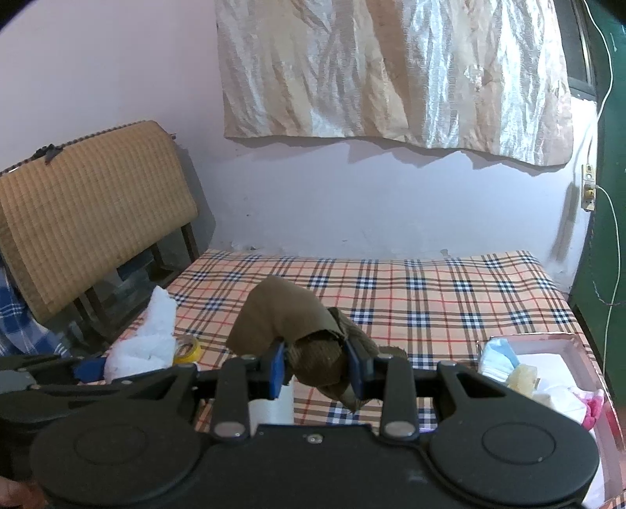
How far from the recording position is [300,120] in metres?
0.91

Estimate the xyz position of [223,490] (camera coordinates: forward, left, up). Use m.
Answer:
(0.039, 0.016, -0.038)

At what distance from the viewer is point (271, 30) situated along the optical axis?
0.74 meters

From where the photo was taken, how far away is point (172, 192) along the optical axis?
981mm

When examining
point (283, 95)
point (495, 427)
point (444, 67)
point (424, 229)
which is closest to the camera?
point (495, 427)

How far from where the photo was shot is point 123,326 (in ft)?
3.73

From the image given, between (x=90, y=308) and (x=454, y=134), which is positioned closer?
(x=454, y=134)

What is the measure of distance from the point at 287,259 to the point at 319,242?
517 millimetres

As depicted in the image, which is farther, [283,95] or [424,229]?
[424,229]

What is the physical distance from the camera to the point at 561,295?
0.45 m

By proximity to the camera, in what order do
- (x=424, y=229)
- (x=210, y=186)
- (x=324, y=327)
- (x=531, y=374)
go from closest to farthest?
(x=324, y=327), (x=531, y=374), (x=424, y=229), (x=210, y=186)

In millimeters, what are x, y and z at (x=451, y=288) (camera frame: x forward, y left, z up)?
(533, -271, -28)

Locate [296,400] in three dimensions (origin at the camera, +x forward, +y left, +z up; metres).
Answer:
(0.372, 0.025, -0.172)

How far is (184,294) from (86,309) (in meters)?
0.89

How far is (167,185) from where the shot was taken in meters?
0.96

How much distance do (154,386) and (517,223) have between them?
46.29 inches

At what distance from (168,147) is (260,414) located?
3.441ft

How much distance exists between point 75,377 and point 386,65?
1055mm

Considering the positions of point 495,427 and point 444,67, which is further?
point 444,67

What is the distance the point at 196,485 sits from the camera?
39mm

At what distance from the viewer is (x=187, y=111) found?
1.03 meters

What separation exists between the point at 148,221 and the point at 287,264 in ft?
1.95

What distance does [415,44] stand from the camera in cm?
65.2
